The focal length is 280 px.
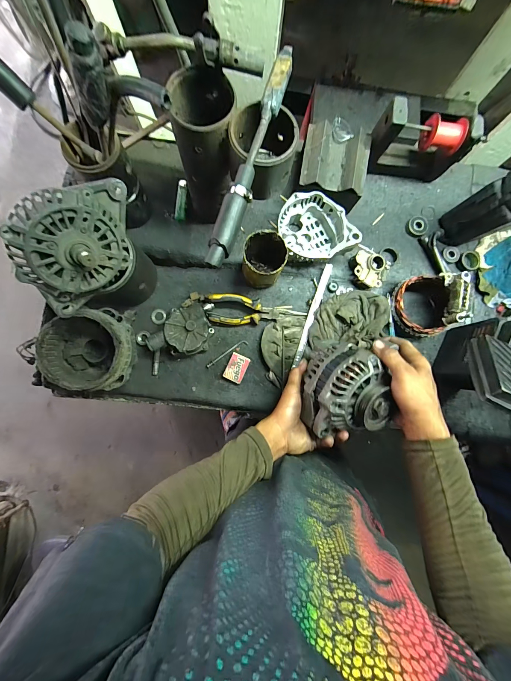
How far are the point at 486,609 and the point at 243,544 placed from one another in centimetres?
25.6

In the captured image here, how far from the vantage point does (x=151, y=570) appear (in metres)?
0.270

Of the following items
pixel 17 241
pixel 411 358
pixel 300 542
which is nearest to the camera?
pixel 300 542

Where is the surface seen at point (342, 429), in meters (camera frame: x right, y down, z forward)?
(0.131, 0.134, 0.423)

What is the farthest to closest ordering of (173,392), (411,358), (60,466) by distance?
(60,466), (173,392), (411,358)

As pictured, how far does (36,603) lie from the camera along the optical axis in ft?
0.674

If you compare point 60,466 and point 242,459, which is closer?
point 242,459

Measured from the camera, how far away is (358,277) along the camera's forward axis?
1.837 feet

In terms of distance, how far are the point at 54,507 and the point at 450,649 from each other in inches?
64.15

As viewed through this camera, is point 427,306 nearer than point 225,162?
No

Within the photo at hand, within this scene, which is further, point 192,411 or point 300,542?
point 192,411

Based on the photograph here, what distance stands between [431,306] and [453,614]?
49.3cm

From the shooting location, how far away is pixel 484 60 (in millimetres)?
794

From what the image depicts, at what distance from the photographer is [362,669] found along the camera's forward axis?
0.179 m

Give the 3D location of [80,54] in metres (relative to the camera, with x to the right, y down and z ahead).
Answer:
(-0.167, -0.272, 0.268)

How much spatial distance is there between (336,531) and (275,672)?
0.556 ft

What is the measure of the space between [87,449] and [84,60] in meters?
1.475

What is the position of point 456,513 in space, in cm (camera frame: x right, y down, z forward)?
(23.1, 19.9, 32.3)

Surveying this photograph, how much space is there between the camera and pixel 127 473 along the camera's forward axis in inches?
53.20

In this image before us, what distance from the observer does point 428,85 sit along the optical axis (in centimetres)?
158.1

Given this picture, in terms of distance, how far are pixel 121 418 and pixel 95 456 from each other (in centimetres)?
20.3

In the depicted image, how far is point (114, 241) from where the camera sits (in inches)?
15.55

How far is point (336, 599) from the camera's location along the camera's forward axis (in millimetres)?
227
